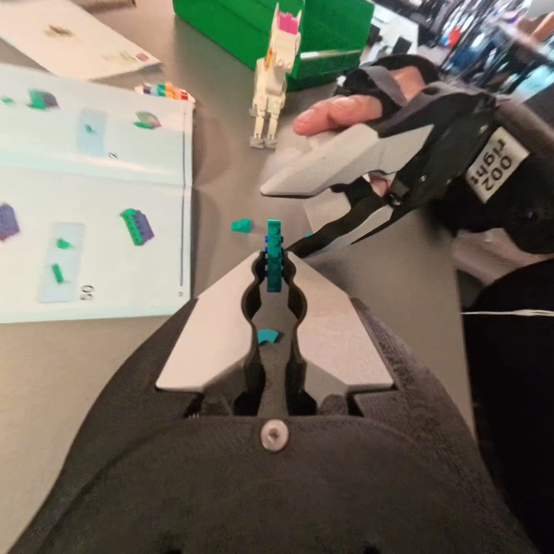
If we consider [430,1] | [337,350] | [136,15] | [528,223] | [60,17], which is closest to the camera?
[337,350]

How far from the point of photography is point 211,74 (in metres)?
0.338

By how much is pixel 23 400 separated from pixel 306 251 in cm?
18.3

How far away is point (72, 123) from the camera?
0.188 m

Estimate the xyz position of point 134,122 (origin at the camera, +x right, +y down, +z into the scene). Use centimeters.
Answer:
(-12.7, -13.7, 20.7)

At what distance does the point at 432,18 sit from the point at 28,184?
4.404 metres

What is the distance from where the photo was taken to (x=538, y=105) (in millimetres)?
1395

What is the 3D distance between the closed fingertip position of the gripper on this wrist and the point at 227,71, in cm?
36.9

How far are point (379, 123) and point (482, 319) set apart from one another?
0.230m

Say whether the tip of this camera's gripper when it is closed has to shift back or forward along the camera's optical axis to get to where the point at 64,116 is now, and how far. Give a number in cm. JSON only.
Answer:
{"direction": "forward", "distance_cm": 3.6}

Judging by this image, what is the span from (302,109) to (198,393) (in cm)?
42.0

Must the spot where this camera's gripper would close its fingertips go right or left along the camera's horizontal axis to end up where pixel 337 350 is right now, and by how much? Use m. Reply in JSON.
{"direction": "right", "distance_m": 0.019}

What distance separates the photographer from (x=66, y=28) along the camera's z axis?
0.294 m

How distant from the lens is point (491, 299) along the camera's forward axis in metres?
0.245

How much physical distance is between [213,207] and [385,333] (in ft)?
0.613

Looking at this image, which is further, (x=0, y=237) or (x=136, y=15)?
(x=136, y=15)

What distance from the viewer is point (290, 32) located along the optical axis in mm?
202

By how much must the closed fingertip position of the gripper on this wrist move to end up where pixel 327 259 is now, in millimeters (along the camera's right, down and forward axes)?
(48, -1, 71)

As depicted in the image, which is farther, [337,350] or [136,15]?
[136,15]

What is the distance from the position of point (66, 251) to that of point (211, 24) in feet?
1.479

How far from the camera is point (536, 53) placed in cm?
263.5

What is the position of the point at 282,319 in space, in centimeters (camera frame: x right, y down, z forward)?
(0.4, 3.3, 18.0)

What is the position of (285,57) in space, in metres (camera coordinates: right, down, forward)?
(0.007, -0.190, 0.201)

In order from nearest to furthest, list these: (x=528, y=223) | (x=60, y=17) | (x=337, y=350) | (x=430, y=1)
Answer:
(x=337, y=350)
(x=528, y=223)
(x=60, y=17)
(x=430, y=1)

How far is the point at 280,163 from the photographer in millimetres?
278

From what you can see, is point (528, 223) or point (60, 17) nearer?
point (528, 223)

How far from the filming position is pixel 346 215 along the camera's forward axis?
0.186m
